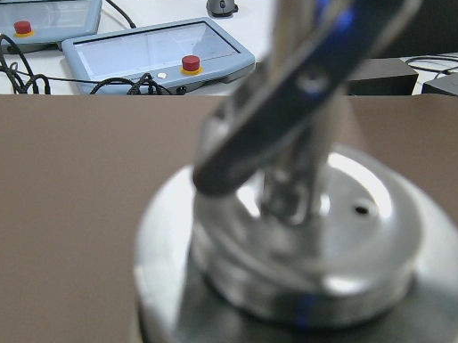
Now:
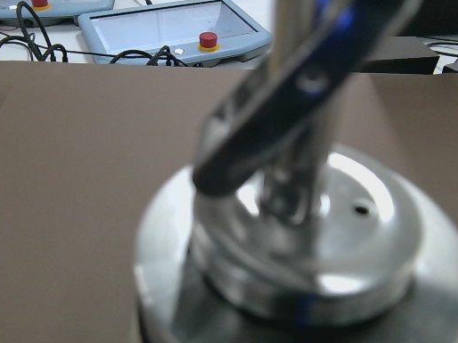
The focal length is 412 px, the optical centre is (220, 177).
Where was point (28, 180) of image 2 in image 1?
[6, 220]
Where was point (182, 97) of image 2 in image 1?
[161, 127]
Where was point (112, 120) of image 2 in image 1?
[92, 154]
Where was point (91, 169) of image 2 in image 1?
[69, 206]
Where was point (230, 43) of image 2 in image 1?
[213, 65]
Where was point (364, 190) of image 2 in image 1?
moved
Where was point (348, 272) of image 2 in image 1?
moved
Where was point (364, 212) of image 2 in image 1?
moved
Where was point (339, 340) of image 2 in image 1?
on the gripper
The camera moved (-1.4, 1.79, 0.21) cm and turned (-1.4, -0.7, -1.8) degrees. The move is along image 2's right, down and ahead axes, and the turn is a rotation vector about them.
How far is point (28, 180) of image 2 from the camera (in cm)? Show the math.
In image 1: (6, 220)
Lens distortion: small
Corrected for the turn = (6, 220) rotated by (1.4, 0.7, 1.8) degrees = (12, 203)
Parallax in y = 203 - 180 = 23 px
Pixels from centre = 203 - 177 = 26 px
Depth = (focal length * move down - pixels from centre * move ahead) / parallax = (412 * 1.79 - 26 * 0.21) / 23 = (737.48 - 5.46) / 23 = 732.02 / 23 = 31.8 cm
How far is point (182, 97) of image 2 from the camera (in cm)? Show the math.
In image 1: (161, 127)
Lens distortion: small
Corrected for the turn = (161, 127) rotated by (1.4, 0.7, 1.8) degrees = (168, 115)
Parallax in y = 115 - 97 = 18 px
Pixels from centre = 115 - 177 = -62 px
Depth = (focal length * move down - pixels from centre * move ahead) / parallax = (412 * 1.79 - (-62) * 0.21) / 18 = (737.48 - (-13.02)) / 18 = 750.5 / 18 = 41.7 cm
